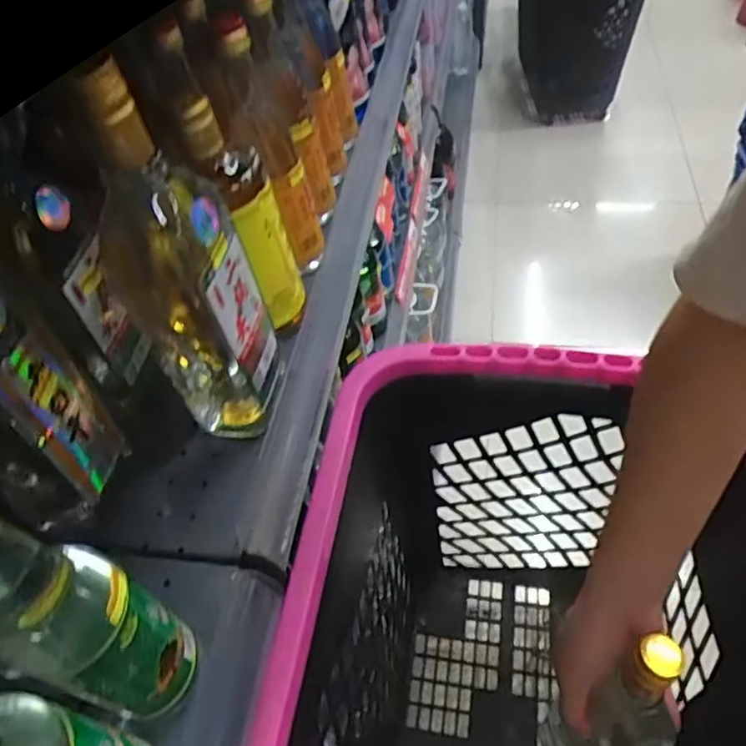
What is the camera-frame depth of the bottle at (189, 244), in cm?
38.5
